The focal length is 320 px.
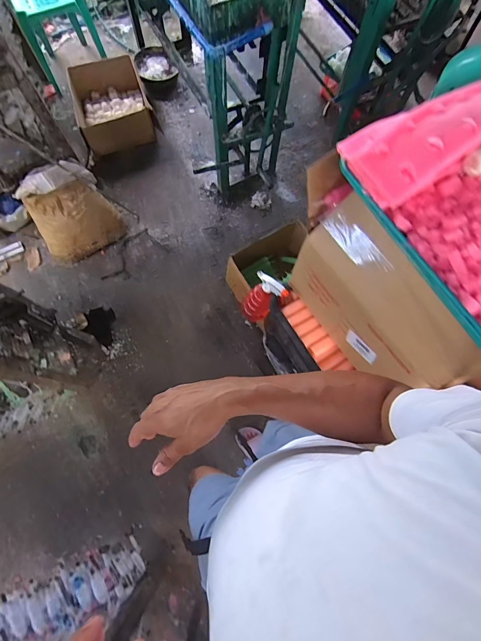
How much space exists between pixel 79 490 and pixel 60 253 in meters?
1.17

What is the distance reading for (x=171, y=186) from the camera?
194.0cm

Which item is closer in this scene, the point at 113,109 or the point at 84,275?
the point at 84,275

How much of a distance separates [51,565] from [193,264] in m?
1.50

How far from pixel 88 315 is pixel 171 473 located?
0.89 metres

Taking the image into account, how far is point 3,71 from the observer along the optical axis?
1170 millimetres

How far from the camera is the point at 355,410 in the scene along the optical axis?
38.8 centimetres

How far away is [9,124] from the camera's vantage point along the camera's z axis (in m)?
1.39

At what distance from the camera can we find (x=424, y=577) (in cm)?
16.6

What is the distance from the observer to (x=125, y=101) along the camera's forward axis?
6.970 ft

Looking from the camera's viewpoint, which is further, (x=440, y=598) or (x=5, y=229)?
(x=5, y=229)

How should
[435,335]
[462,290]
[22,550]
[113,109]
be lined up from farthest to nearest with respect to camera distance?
[113,109]
[22,550]
[435,335]
[462,290]

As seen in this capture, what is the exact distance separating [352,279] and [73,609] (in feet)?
4.38

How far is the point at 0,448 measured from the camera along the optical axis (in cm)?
143.3

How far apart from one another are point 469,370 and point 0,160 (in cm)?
248.1

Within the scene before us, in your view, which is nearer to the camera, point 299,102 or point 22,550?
point 22,550

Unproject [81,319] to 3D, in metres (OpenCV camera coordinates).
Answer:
(-0.817, -0.007, 1.624)

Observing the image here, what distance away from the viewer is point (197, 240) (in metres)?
1.78

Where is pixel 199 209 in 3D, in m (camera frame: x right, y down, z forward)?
(-0.240, -0.659, 1.868)

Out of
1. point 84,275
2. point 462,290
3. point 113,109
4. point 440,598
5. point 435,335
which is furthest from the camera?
point 113,109

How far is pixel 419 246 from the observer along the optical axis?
1.440ft

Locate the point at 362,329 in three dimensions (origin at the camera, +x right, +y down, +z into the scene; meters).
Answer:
(0.242, 0.017, 0.628)

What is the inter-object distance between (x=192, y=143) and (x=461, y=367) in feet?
6.88
